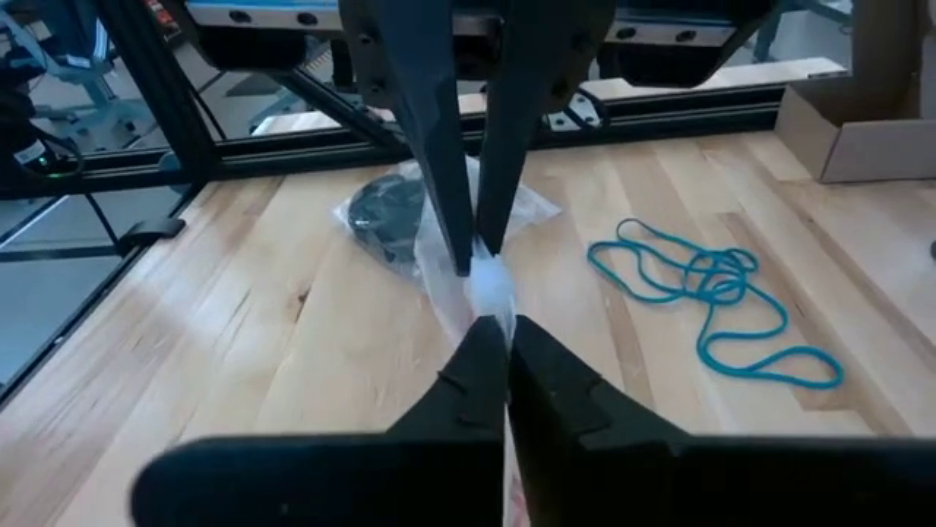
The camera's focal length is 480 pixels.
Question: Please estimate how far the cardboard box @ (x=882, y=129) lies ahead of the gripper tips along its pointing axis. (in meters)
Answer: 0.281 meters or so.

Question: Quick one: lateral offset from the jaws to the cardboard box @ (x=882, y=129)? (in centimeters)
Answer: Just about 31.1 centimeters to the right.

